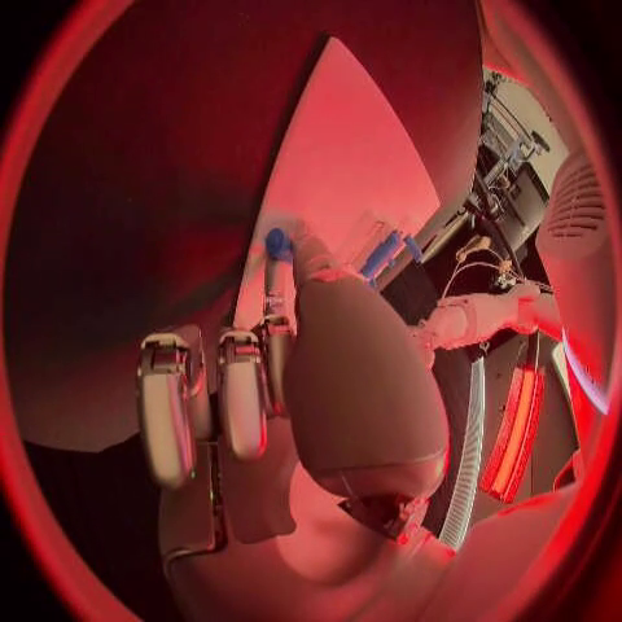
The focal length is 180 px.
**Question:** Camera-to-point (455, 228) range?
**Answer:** About 118.2 centimetres

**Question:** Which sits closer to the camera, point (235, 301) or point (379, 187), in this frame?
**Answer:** Point (379, 187)

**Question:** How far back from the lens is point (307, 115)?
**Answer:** About 6.0 centimetres

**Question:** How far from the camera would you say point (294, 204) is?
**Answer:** About 9.9 centimetres

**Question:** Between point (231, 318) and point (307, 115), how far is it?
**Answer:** About 15.6 centimetres

